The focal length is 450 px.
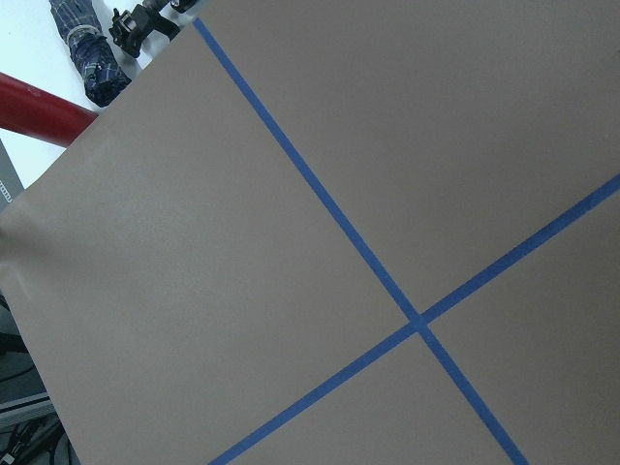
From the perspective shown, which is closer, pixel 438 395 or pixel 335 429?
pixel 438 395

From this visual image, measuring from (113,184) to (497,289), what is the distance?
16.45 inches

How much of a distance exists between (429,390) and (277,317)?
0.152 meters

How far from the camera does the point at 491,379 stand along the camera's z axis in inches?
14.41

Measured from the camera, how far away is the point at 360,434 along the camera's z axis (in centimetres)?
39.8

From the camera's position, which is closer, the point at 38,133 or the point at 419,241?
the point at 419,241

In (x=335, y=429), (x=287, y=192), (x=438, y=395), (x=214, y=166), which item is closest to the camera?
(x=438, y=395)

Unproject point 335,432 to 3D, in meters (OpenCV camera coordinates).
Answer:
(0.023, 0.178, 0.406)

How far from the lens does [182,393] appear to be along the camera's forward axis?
1.519ft

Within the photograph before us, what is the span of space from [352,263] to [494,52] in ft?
0.720

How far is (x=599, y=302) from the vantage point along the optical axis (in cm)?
34.5

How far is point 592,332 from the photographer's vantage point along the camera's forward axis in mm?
345

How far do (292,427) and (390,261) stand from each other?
0.181 meters

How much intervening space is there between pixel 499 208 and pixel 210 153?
28.7 centimetres

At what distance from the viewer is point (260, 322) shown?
0.440m

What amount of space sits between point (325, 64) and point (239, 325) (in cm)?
26.9

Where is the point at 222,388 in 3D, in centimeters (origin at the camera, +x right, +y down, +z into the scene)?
(-8.8, 15.3, 44.8)

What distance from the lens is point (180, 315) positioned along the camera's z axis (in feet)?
1.545

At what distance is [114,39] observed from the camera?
601mm

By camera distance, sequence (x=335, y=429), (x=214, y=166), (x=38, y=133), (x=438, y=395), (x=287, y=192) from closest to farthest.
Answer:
(x=438, y=395) < (x=335, y=429) < (x=287, y=192) < (x=214, y=166) < (x=38, y=133)

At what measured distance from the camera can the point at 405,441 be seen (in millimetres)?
385

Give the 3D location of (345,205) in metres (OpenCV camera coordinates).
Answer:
(0.032, -0.027, 0.420)
